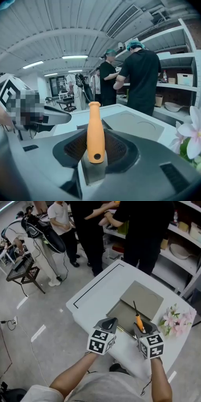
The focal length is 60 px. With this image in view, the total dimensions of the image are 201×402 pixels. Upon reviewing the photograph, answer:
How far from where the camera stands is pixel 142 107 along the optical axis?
1.840 feet

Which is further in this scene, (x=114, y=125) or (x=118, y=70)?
(x=118, y=70)

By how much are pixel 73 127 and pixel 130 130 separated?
29.3cm

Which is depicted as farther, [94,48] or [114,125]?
[94,48]

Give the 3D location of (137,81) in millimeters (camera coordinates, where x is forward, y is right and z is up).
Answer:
(586, 406, 212)

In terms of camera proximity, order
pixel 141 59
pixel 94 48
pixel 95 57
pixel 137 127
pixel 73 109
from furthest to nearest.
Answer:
1. pixel 95 57
2. pixel 94 48
3. pixel 73 109
4. pixel 141 59
5. pixel 137 127

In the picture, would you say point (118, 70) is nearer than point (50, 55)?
Yes

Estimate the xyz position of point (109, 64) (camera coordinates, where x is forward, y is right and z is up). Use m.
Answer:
(0.992, 0.163, 0.659)

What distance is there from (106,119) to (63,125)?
26.6 centimetres

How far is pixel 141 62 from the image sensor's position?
488 millimetres

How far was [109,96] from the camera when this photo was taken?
1.045m

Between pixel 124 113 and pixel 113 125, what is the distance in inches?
5.01

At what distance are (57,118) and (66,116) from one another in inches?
0.95

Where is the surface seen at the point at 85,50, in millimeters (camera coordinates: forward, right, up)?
(2326, -718, 2460)

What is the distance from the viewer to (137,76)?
563 millimetres

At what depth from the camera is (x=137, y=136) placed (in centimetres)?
16.9

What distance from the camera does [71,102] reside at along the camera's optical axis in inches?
62.67

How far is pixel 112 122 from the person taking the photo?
261 millimetres

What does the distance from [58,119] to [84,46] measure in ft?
10.251

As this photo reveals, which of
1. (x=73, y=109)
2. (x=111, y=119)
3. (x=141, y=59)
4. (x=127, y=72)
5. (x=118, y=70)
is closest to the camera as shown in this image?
(x=111, y=119)

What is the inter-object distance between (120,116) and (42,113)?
1.065 ft

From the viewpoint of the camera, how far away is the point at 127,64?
601 millimetres

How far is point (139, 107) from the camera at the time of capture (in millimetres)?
580
